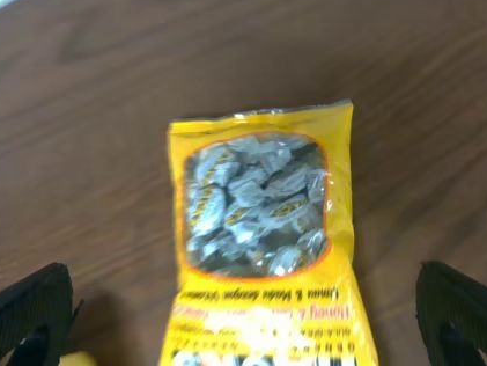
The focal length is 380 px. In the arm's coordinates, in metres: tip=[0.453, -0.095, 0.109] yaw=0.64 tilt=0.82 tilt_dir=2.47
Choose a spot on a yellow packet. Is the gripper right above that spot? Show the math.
Yellow packet: at (268, 312)
Spot straight below the gripper: (291, 294)
Offset right in the image ~ -0.011 m
Offset up in the image ~ -0.008 m
Image right, in the arm's axes = (cos(yaw), sin(yaw)) = (cos(0.64), sin(0.64)) = (0.802, 0.597)
Image up, in the arm's axes = (-sin(yaw), cos(yaw)) = (-0.597, 0.802)
Move = offset right * image right + offset up * image up = -0.011 * (0.802, 0.597) + (-0.008) * (-0.597, 0.802) = (-0.004, -0.013) m
New position = tip + move = (0.453, -0.095) + (-0.004, -0.013) = (0.449, -0.108) m
Length of the move = sqrt((-0.004)**2 + (-0.013)**2) = 0.014 m
Lined up (within 0.02 m)? 0.014 < 0.02, so yes
